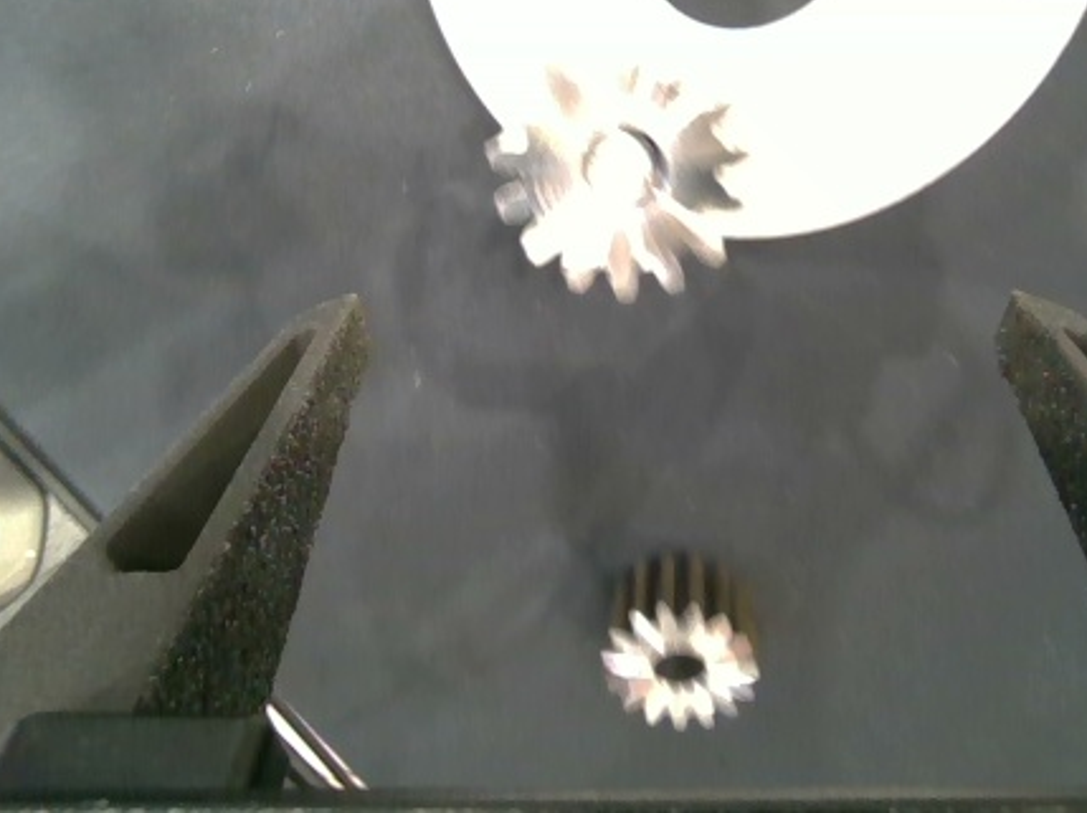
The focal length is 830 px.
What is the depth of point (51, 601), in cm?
7.2
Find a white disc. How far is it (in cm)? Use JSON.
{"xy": [867, 87], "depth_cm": 17.7}
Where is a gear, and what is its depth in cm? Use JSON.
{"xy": [614, 163], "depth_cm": 16.1}
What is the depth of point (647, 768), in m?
0.27
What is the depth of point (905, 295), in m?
0.20
